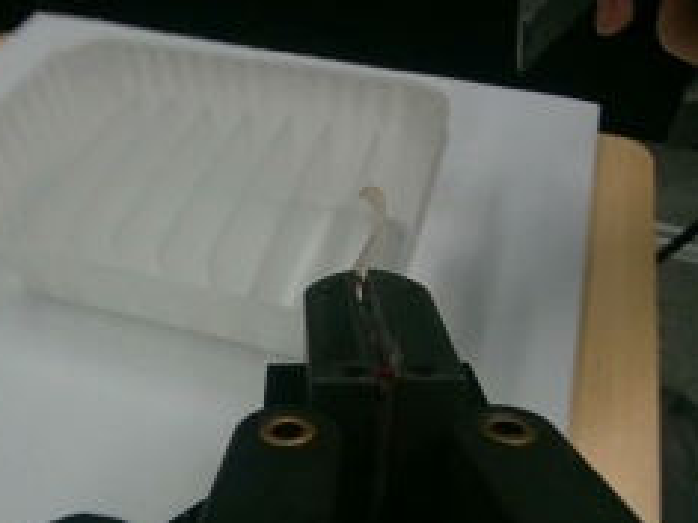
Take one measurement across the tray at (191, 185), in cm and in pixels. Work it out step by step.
Actual size ≈ 16.2 cm
Edge pixels: (158, 321), (224, 53)
Size in the image = √((224 - 158)² + (321 - 53)²) = 276 px
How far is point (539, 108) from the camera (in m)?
0.482
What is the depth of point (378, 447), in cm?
8.0
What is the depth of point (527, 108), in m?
0.480
